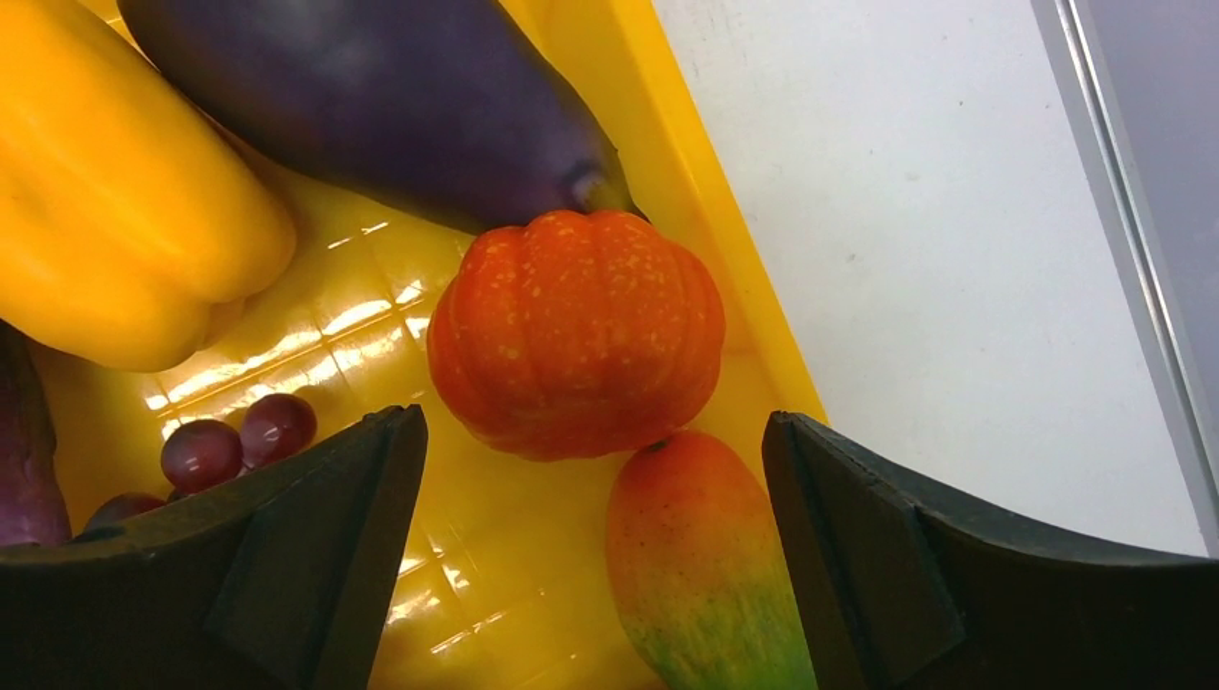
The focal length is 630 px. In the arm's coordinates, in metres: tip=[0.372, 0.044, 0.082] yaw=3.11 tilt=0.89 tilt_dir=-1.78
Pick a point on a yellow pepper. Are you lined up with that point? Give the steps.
Yellow pepper: at (150, 236)
Going straight down, the gripper lands at: (586, 417)
Offset right in the image ≈ -0.100 m
Offset up in the image ≈ 0.043 m
Image right, in the arm's axes = (cos(yaw), sin(yaw)) = (cos(3.11), sin(3.11)) = (-1.000, 0.032)
Image up, in the arm's axes = (-sin(yaw), cos(yaw)) = (-0.032, -1.000)
Move = offset right × image right + offset up × image up = -0.100 × (-1.000, 0.032) + 0.043 × (-0.032, -1.000) = (0.099, -0.046) m
New position = tip + move = (0.372, 0.044) + (0.099, -0.046) = (0.471, -0.002) m
Distance to move = √(0.099² + (-0.046)²) = 0.109 m
Lined up (within 0.02 m)? 0.109 ≥ 0.02, so no
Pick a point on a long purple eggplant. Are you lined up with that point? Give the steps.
Long purple eggplant: at (400, 97)
Going straight down, the gripper lands at: (586, 417)
Offset right in the image ≈ -0.046 m
Offset up in the image ≈ 0.079 m
Image right, in the arm's axes = (cos(yaw), sin(yaw)) = (cos(3.11), sin(3.11)) = (-1.000, 0.032)
Image up, in the arm's axes = (-sin(yaw), cos(yaw)) = (-0.032, -1.000)
Move = offset right × image right + offset up × image up = -0.046 × (-1.000, 0.032) + 0.079 × (-0.032, -1.000) = (0.043, -0.080) m
New position = tip + move = (0.372, 0.044) + (0.043, -0.080) = (0.415, -0.036) m
Distance to move = √(0.043² + (-0.080)²) = 0.091 m
Lined up (within 0.02 m)? 0.091 ≥ 0.02, so no
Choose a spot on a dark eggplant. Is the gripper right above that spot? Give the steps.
Dark eggplant: at (32, 499)
Going straight down, the gripper lands at: (586, 417)
Offset right in the image ≈ -0.134 m
Offset up in the image ≈ -0.020 m
Image right, in the arm's axes = (cos(yaw), sin(yaw)) = (cos(3.11), sin(3.11)) = (-1.000, 0.032)
Image up, in the arm's axes = (-sin(yaw), cos(yaw)) = (-0.032, -1.000)
Move = offset right × image right + offset up × image up = -0.134 × (-1.000, 0.032) + (-0.020) × (-0.032, -1.000) = (0.135, 0.016) m
New position = tip + move = (0.372, 0.044) + (0.135, 0.016) = (0.507, 0.060) m
Distance to move = √(0.135² + 0.016²) = 0.136 m
Lined up (within 0.02 m)? 0.136 ≥ 0.02, so no
